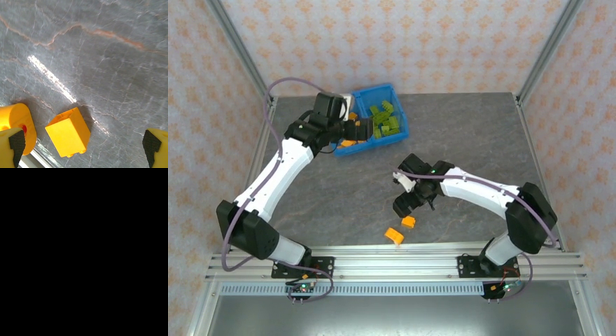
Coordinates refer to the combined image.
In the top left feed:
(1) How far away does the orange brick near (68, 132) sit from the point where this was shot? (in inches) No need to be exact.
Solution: approx. 6 inches
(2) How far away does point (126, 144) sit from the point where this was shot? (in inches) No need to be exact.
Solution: approx. 6 inches
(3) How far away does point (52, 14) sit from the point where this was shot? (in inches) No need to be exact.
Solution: approx. 6 inches
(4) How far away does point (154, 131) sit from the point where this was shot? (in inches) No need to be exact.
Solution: approx. 3 inches
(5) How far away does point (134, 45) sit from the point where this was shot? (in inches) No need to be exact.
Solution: approx. 6 inches
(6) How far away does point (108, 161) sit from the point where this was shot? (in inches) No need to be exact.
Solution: approx. 7 inches
